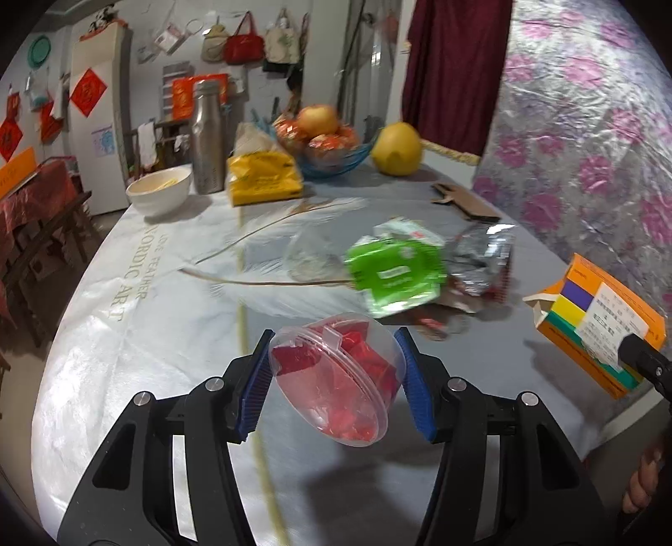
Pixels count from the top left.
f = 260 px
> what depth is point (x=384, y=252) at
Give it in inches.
I'd say 9 inches.
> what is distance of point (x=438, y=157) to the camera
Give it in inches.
37 inches.
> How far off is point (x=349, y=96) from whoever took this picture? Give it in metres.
Maybe 1.95 metres.
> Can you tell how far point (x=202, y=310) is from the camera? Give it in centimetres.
Close to 22 centimetres.
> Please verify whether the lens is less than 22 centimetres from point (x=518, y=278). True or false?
False
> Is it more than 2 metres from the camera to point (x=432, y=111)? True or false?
False
